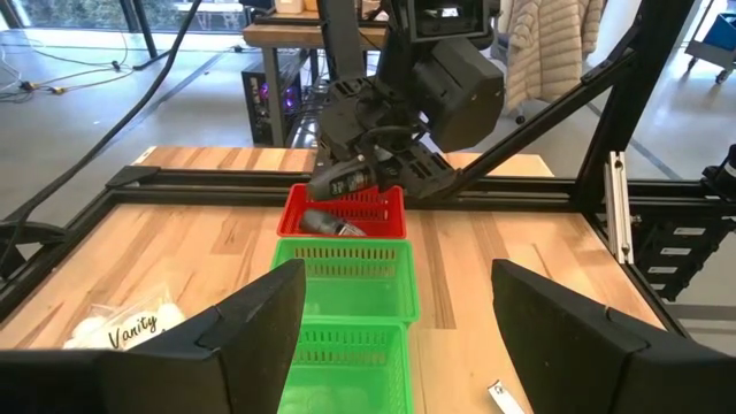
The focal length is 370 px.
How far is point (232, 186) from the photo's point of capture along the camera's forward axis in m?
0.602

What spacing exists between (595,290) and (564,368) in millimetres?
446

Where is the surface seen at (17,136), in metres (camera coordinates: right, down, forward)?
(-2.492, -0.525, 2.607)

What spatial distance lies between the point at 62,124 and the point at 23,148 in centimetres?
38.5

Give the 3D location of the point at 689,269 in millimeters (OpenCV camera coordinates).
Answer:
(533, 99, 614)

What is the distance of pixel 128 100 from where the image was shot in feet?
10.468

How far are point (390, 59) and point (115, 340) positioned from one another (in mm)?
358

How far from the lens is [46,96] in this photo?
3.220m

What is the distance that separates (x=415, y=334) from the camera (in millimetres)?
396

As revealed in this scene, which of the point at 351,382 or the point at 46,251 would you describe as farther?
the point at 46,251

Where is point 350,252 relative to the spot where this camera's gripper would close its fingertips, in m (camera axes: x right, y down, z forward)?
(-0.034, 0.030, 0.330)

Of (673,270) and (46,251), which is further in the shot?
(673,270)

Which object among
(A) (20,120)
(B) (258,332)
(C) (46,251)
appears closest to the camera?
(B) (258,332)

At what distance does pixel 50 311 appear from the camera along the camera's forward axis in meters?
0.410

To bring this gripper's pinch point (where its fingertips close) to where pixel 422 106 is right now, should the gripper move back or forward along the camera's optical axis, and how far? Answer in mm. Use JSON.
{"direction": "forward", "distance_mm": 200}

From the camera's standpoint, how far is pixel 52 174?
2215mm

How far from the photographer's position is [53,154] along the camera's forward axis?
2.409 meters

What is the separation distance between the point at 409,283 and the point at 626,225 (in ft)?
1.067

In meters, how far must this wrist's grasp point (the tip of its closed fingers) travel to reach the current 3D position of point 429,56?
0.242

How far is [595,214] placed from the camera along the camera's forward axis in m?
0.561

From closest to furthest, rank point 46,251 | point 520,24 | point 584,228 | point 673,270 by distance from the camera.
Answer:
point 46,251 → point 584,228 → point 673,270 → point 520,24

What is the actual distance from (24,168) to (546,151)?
129.65 inches

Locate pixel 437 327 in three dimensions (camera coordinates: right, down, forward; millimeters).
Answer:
(73, 126, 403)

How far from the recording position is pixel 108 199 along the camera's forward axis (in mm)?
564

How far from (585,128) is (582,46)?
0.594m

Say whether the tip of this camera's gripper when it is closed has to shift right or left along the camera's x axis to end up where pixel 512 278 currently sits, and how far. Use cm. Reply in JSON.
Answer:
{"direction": "right", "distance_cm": 2.5}

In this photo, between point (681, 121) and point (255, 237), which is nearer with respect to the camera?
point (255, 237)
